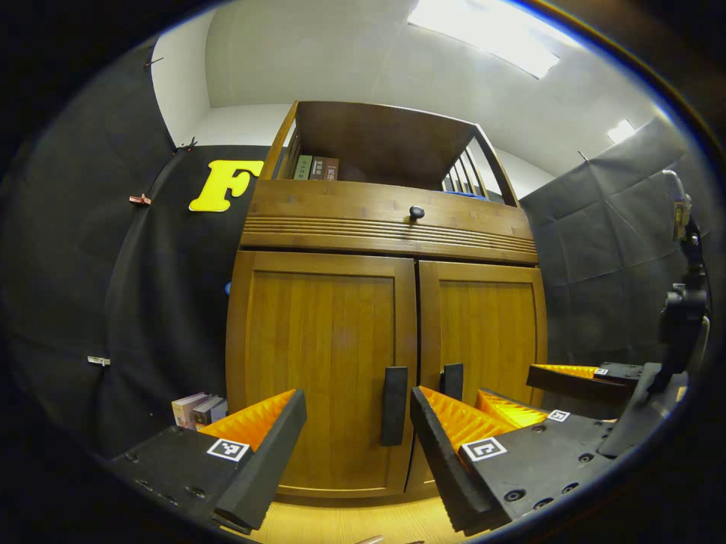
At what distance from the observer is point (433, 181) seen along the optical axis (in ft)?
3.13

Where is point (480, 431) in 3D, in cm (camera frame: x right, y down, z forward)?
(5.4, 8.2, 7.7)

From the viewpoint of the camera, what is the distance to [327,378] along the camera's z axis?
315 millimetres

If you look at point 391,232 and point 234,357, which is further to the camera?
point 391,232

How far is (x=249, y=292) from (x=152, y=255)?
72.1 centimetres

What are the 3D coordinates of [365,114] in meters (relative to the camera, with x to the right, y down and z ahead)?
(0.012, -0.561, 0.608)

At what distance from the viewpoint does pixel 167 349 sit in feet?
1.97

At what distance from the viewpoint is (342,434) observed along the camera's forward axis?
289 mm

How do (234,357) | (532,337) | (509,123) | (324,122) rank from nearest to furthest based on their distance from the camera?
(234,357)
(532,337)
(324,122)
(509,123)

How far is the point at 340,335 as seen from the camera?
1.105 feet

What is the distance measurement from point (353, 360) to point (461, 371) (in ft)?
0.52

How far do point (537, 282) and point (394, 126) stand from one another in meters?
0.67

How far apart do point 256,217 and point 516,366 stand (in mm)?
558

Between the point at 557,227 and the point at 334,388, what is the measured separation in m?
1.35

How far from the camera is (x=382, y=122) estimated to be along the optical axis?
2.114 feet

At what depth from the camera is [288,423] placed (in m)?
0.10

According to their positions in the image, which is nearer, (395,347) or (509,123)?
(395,347)

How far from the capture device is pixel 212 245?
75.7 cm

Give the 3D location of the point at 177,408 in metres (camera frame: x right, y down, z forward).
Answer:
(-0.404, 0.339, 0.327)

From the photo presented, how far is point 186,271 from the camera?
70.2 centimetres

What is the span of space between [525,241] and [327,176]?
587 millimetres

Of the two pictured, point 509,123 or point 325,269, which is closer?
point 325,269

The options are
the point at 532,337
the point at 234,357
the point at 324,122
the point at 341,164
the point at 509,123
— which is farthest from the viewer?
the point at 509,123
